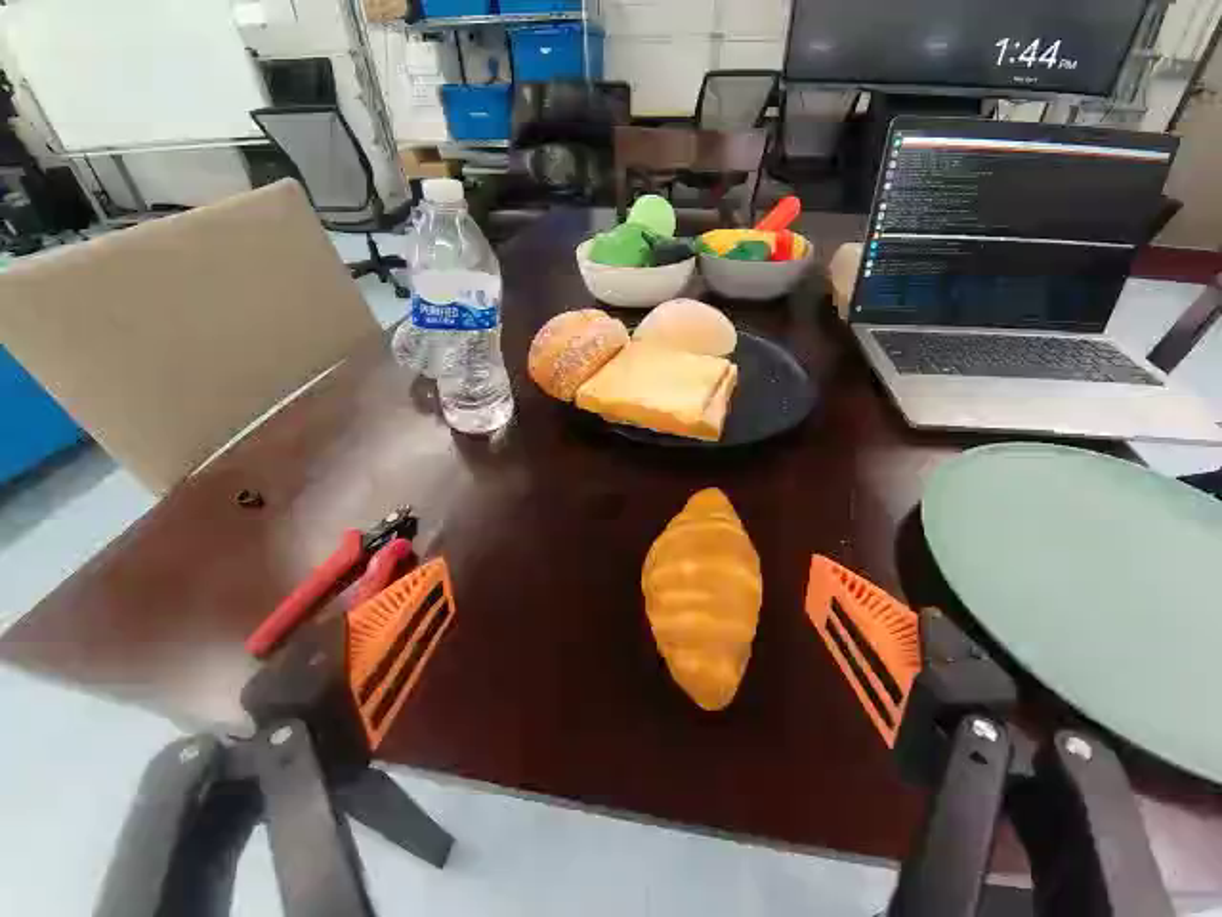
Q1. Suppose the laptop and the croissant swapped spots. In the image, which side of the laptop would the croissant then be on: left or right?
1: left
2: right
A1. 2: right

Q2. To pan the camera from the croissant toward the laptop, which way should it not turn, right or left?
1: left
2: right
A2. 1: left

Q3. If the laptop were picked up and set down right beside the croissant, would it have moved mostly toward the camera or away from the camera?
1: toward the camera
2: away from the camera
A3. 1: toward the camera

